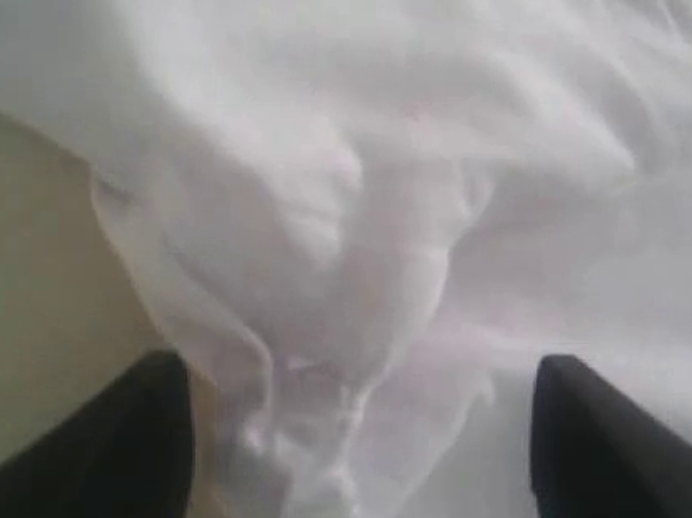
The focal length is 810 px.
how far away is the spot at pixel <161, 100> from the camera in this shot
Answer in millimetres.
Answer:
Around 129 mm
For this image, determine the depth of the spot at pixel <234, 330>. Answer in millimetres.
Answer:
Around 138 mm
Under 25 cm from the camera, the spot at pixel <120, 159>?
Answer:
Yes
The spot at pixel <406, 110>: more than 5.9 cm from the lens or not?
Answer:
Yes
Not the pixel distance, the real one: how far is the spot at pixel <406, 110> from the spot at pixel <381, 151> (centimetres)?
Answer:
Around 1.0 cm
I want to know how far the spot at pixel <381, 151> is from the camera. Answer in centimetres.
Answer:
Around 14.4 cm
